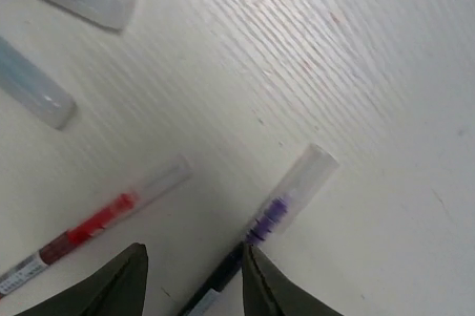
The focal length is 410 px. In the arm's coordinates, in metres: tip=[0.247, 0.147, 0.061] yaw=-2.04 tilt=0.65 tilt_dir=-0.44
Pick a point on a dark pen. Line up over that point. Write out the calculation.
Dark pen: pixel (228, 264)
Spot straight below the gripper: (201, 217)
Offset right in the image ≈ 0.013 m
Offset up in the image ≈ -0.021 m
Image right, in the arm's axes = (cos(yaw), sin(yaw)) = (cos(-2.04), sin(-2.04)) = (-0.452, -0.892)
Image up, in the arm's axes = (-sin(yaw), cos(yaw)) = (0.892, -0.452)
Move = offset right × image right + offset up × image up = 0.013 × (-0.452, -0.892) + (-0.021) × (0.892, -0.452) = (-0.025, -0.002) m
Target = tip + move = (0.247, 0.147) + (-0.025, -0.002) = (0.222, 0.145) m
Length of the move = √((-0.025)² + (-0.002)²) = 0.025 m
Lined up before the move (within 0.02 m)? 0.025 ≥ 0.02, so no
